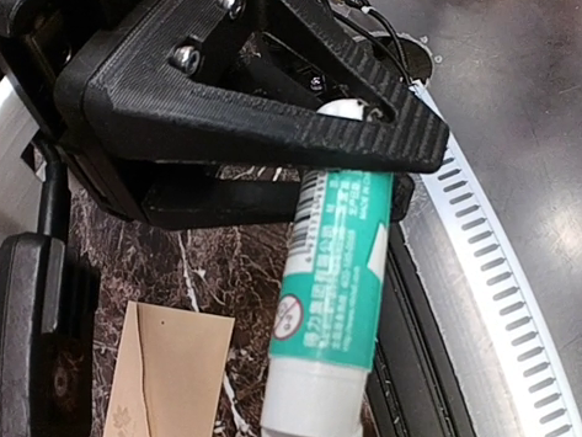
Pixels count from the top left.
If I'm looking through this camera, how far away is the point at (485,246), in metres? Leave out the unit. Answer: 0.268
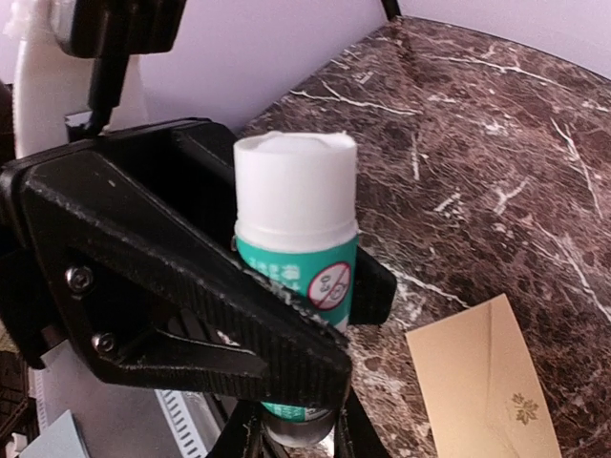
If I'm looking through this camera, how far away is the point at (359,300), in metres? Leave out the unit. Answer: 0.086
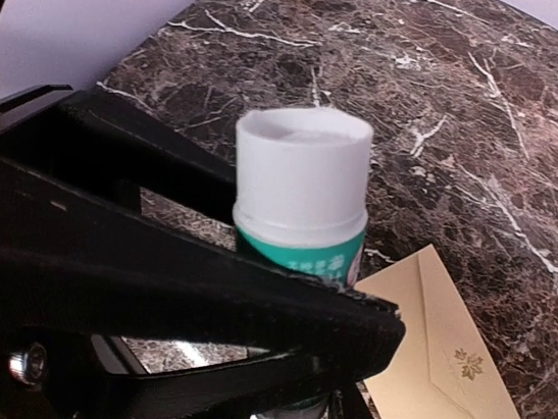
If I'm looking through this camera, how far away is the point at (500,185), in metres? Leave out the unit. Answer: 0.308
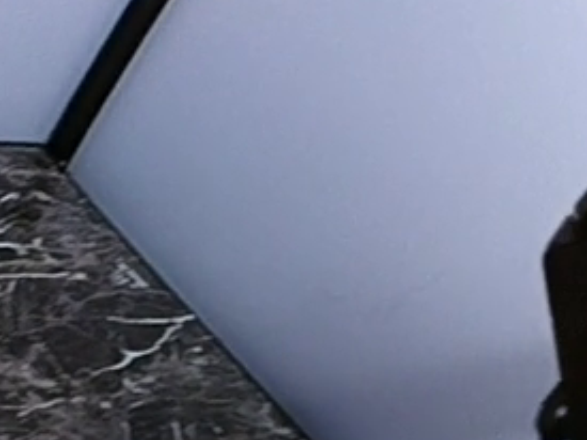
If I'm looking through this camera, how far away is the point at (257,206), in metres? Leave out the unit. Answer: 0.809
